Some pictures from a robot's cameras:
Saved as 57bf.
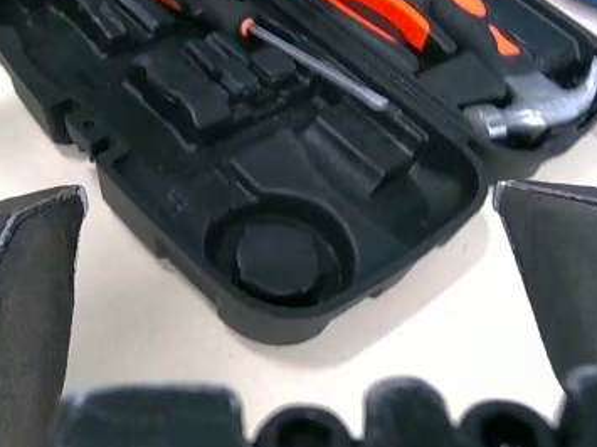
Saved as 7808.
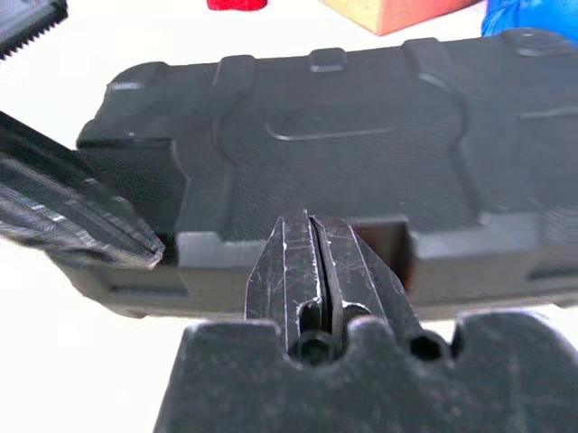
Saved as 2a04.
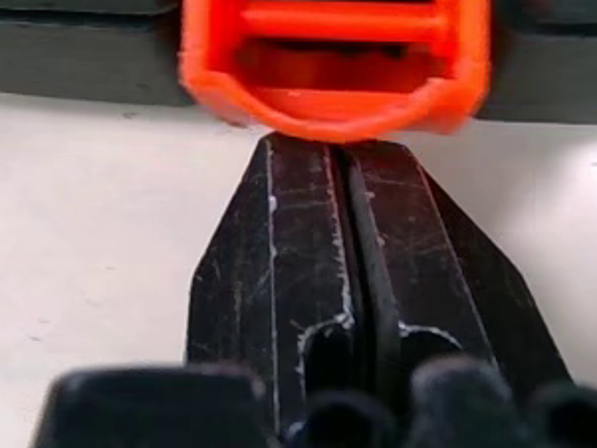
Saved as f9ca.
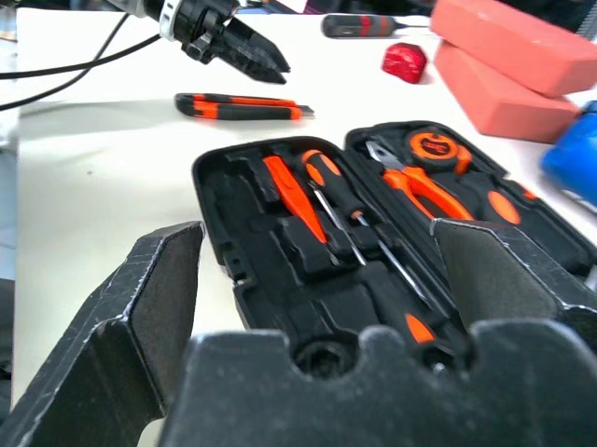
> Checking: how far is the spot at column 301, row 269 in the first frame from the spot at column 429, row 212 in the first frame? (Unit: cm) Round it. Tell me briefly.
7 cm
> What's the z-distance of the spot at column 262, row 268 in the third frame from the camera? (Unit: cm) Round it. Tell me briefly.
The spot at column 262, row 268 in the third frame sits about 7 cm away.
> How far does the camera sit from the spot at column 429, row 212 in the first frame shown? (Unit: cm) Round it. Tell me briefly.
Roughly 29 cm from the viewpoint.
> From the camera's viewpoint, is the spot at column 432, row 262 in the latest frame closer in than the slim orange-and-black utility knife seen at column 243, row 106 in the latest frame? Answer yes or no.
Yes
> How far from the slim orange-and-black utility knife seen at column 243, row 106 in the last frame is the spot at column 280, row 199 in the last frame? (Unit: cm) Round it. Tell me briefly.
I'd say 15 cm.
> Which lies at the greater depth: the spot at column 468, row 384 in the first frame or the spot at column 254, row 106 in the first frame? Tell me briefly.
Probably the spot at column 254, row 106 in the first frame.
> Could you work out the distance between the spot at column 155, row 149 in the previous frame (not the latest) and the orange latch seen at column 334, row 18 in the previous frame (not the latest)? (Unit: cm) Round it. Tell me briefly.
I'd say 5 cm.
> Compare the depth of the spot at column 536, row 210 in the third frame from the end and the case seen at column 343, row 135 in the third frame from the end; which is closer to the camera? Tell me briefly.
Should be the spot at column 536, row 210 in the third frame from the end.
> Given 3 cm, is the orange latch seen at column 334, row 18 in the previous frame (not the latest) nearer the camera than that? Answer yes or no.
No
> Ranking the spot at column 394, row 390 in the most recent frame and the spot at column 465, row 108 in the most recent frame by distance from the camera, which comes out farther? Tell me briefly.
The spot at column 465, row 108 in the most recent frame is more distant.
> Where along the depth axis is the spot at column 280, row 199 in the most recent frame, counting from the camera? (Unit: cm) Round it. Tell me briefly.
30 cm from the camera.
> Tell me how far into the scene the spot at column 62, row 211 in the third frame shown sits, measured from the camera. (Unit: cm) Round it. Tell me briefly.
About 12 cm from the camera.
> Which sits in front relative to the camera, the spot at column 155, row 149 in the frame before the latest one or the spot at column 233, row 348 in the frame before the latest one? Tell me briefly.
Closer: the spot at column 233, row 348 in the frame before the latest one
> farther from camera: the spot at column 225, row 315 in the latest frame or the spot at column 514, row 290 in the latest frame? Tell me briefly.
The spot at column 225, row 315 in the latest frame, I'd say.
